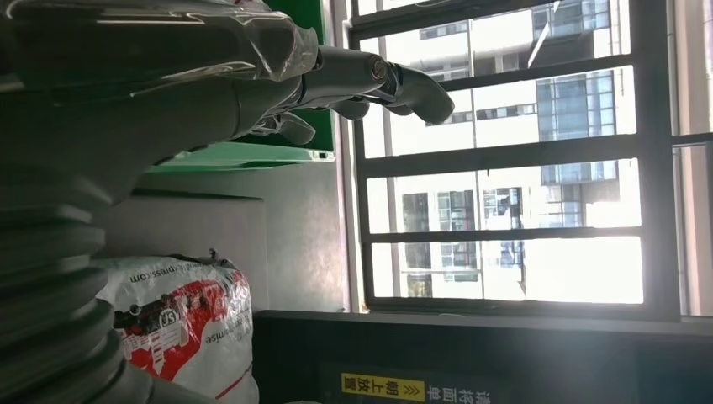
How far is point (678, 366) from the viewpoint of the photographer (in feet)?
1.00

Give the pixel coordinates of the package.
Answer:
(180, 323)

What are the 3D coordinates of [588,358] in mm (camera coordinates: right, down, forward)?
(209, 139, 325)

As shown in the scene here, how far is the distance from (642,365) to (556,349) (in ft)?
0.22

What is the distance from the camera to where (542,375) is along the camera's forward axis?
0.34 m

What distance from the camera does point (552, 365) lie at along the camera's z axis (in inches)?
13.17

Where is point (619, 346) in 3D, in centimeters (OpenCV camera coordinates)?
(23.2, 12.5, 31.9)

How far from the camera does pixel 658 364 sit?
308mm

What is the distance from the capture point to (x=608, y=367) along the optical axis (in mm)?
320

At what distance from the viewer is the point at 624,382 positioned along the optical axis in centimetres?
31.5

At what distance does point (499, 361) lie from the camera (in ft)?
1.15

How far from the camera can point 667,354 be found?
0.31 m
